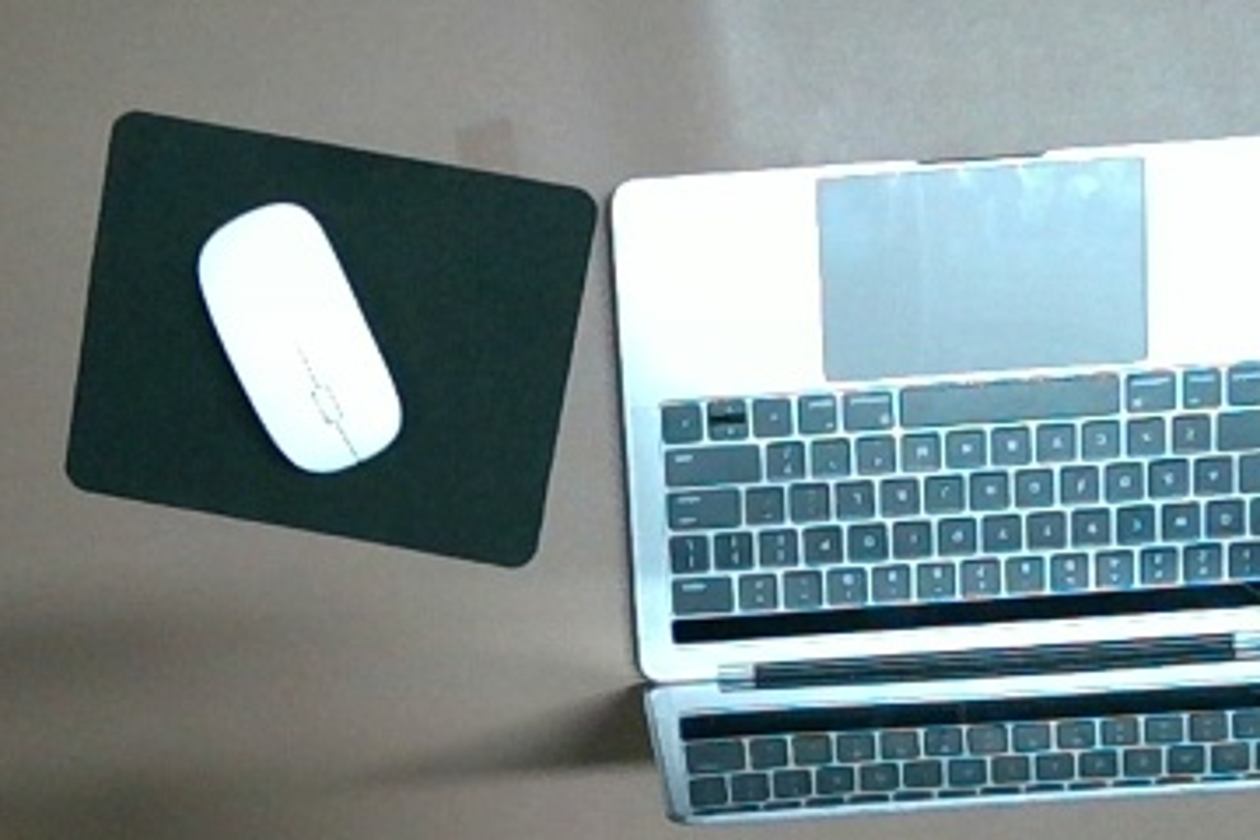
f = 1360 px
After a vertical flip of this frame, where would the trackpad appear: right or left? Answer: right
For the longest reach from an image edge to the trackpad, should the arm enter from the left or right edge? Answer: left
